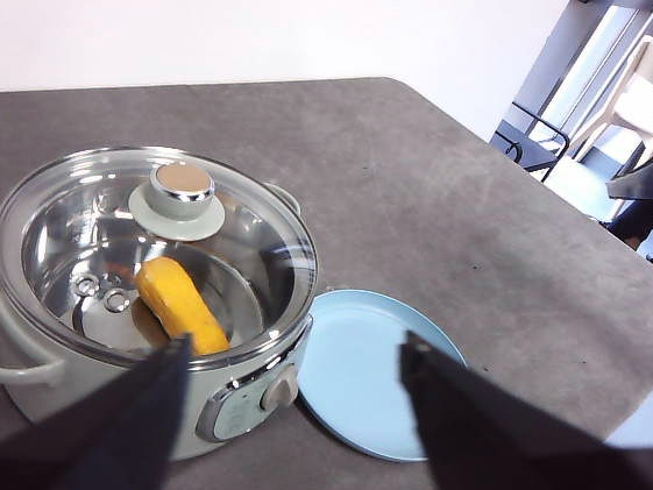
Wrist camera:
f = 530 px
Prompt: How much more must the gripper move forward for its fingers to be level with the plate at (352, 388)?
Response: 12.3 inches

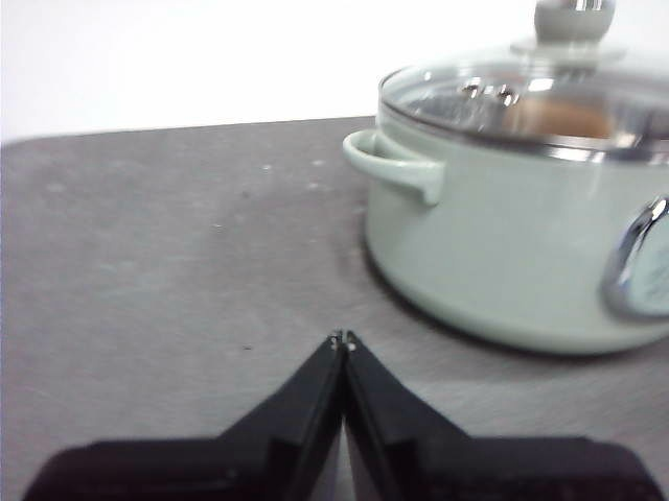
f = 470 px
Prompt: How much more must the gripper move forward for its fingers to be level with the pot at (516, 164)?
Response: 4.6 inches

